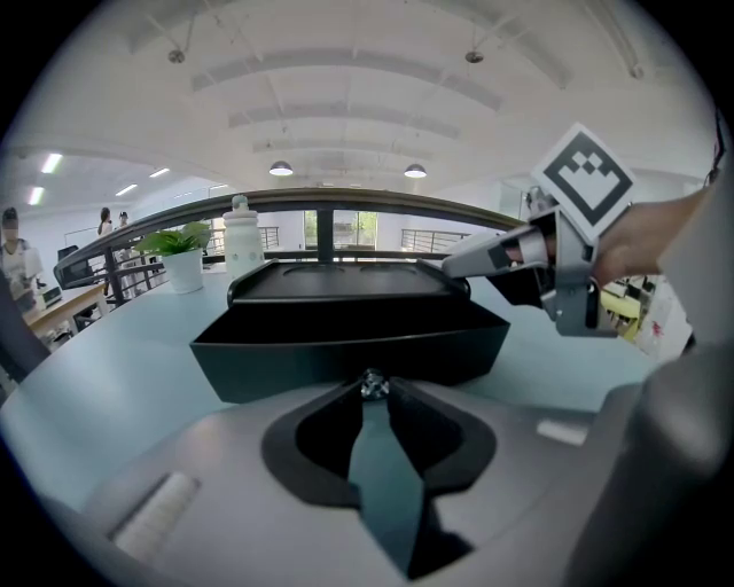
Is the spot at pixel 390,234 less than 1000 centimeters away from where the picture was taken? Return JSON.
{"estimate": true}
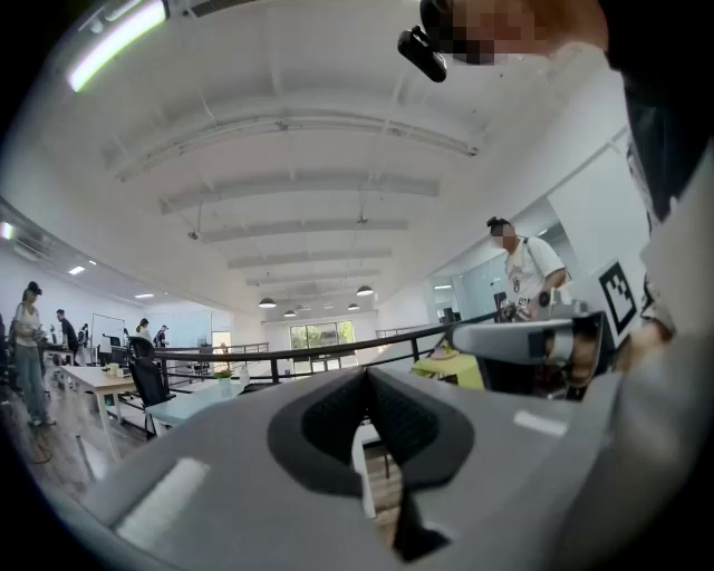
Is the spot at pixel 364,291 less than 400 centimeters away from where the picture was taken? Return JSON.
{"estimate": false}
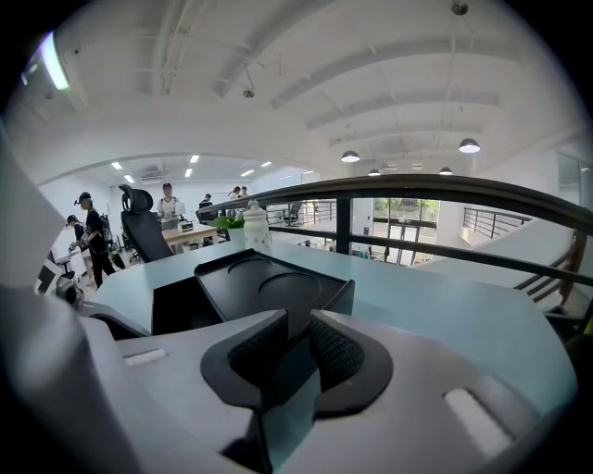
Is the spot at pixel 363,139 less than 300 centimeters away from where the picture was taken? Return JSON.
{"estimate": false}
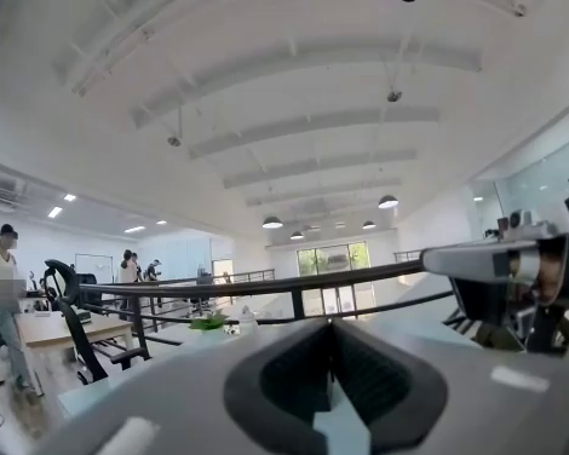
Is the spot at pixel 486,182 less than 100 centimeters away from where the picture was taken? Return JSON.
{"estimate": false}
